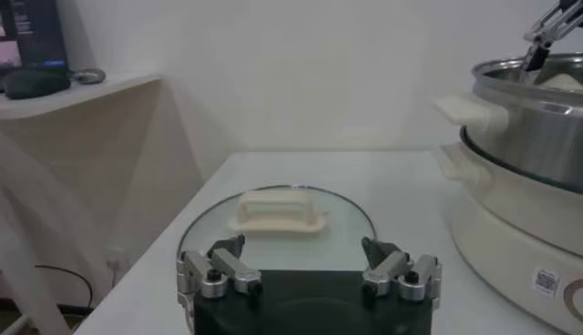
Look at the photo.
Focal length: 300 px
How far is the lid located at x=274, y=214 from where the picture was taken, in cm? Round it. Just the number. 41
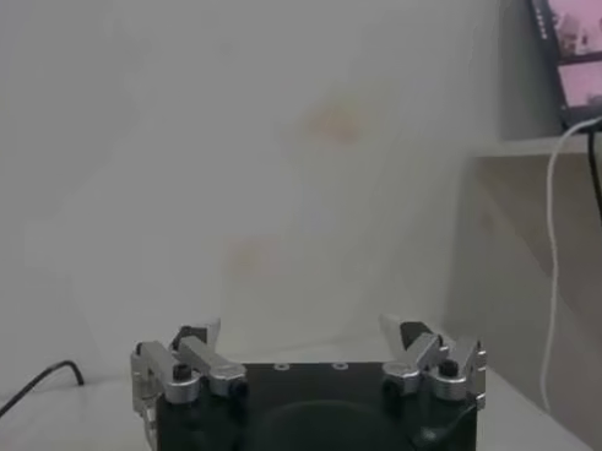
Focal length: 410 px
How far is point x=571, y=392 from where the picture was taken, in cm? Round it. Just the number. 65
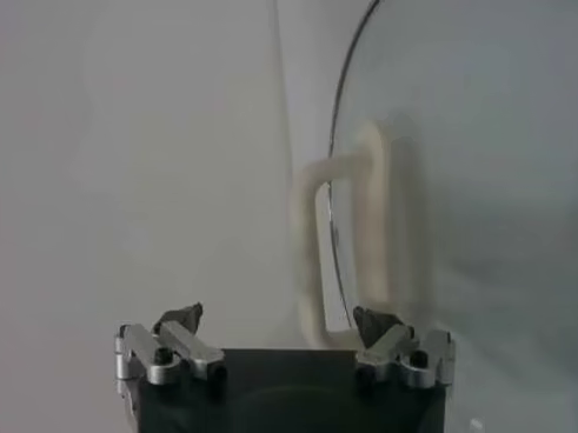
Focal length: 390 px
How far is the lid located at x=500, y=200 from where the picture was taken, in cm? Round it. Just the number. 14
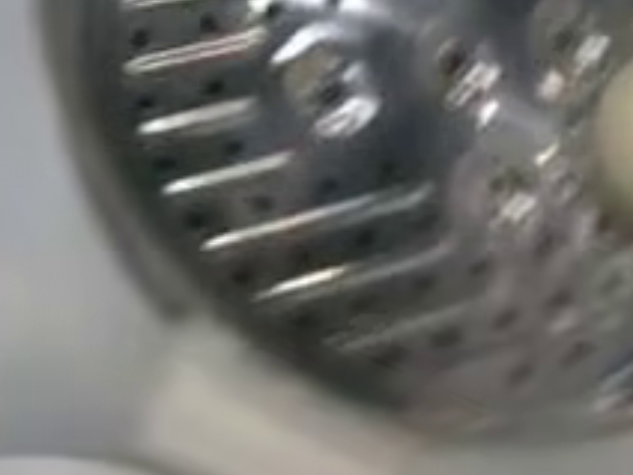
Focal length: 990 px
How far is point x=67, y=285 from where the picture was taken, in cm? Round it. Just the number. 51
